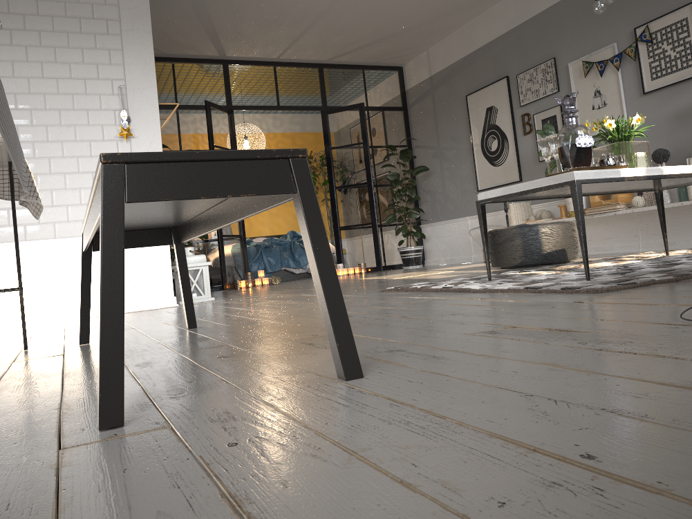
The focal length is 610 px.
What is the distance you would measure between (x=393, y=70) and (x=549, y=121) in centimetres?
322

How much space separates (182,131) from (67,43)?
10.2 ft

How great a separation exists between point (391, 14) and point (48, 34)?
12.7 ft

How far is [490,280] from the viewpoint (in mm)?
3348

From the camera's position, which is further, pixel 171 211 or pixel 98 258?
pixel 98 258

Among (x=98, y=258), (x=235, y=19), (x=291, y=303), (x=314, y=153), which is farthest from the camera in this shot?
(x=314, y=153)

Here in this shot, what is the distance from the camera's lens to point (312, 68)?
841cm

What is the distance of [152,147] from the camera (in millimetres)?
4748

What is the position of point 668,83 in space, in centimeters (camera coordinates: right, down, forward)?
(276, -150, 513)

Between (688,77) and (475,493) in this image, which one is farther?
(688,77)

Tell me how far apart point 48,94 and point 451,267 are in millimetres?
4346

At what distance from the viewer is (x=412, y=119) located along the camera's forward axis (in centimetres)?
892

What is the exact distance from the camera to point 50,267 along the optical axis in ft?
14.6

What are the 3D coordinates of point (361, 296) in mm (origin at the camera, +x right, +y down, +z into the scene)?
(88, 214, 3568)

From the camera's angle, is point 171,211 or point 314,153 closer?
point 171,211

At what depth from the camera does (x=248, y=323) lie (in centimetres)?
261

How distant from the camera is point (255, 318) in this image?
281 centimetres

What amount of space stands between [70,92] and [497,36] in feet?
15.7

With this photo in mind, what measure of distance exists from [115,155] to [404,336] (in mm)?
926

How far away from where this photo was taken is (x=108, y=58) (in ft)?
15.2

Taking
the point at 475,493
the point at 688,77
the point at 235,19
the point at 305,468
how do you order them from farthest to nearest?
the point at 235,19
the point at 688,77
the point at 305,468
the point at 475,493

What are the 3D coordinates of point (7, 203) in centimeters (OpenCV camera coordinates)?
(-240, -40, 432)

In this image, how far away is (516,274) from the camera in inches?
147
